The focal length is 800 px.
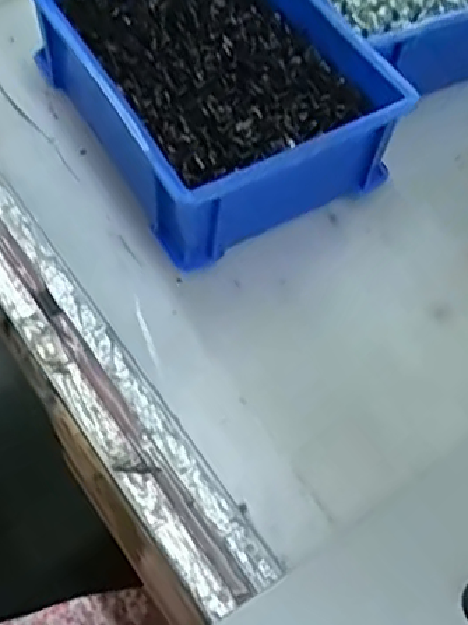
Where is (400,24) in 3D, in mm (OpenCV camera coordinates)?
(95, -164, 464)

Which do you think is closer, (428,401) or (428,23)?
(428,401)

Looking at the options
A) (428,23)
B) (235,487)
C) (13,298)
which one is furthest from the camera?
(428,23)

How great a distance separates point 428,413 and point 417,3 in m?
0.24

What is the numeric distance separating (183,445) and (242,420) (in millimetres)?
31

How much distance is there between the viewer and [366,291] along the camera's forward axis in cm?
43.0

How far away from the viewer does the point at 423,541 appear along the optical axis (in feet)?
1.15

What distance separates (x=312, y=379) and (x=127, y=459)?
9.9 centimetres

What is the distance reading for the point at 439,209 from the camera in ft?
1.52

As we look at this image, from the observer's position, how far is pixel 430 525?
0.36m

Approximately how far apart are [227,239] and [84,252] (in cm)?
7.8

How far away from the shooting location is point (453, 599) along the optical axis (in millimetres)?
335

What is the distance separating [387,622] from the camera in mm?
328

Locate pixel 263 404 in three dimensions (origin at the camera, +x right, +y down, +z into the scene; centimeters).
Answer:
(1.4, 4.5, 38.9)

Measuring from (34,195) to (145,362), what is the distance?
0.12 m

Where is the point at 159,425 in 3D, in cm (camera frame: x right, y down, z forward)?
(-3.5, 5.4, 37.8)

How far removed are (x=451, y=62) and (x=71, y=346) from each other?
0.29 metres

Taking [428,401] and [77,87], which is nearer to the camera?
[428,401]

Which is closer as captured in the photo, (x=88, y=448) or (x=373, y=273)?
(x=88, y=448)

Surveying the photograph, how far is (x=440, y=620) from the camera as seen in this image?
329 mm

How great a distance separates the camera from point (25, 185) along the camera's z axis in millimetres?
449

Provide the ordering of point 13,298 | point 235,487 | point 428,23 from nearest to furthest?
point 235,487
point 13,298
point 428,23

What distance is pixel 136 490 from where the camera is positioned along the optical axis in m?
0.36
